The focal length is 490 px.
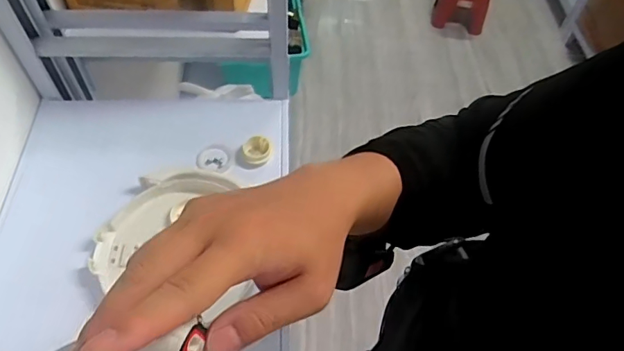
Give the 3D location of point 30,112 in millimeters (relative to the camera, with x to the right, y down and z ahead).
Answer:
(-439, -99, 767)

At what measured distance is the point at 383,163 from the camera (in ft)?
1.214

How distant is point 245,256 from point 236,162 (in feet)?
1.701

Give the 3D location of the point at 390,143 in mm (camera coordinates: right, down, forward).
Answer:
(63, -26, 390)

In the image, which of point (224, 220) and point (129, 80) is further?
point (129, 80)

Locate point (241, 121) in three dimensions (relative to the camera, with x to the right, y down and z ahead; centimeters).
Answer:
(-12.3, -9.5, 85.7)

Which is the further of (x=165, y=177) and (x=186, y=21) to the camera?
(x=186, y=21)

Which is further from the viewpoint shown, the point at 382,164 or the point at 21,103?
the point at 21,103

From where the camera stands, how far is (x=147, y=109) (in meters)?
0.861

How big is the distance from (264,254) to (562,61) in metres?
2.620

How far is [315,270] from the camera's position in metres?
0.261

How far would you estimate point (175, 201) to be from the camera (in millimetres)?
689

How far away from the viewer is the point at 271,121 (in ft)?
2.750

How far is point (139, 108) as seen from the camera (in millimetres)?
862

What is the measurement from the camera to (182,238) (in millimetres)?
254

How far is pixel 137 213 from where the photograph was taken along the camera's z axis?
2.232 ft

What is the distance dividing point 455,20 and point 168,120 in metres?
1.840

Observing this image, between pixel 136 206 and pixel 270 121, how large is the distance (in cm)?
26.9

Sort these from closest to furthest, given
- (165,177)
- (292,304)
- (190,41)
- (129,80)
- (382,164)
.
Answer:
(292,304), (382,164), (165,177), (190,41), (129,80)

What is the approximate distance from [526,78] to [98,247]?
236.9cm

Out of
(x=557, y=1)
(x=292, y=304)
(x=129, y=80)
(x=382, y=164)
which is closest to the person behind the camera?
(x=292, y=304)

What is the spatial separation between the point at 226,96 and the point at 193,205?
1.344 m

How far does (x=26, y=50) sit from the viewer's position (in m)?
0.740
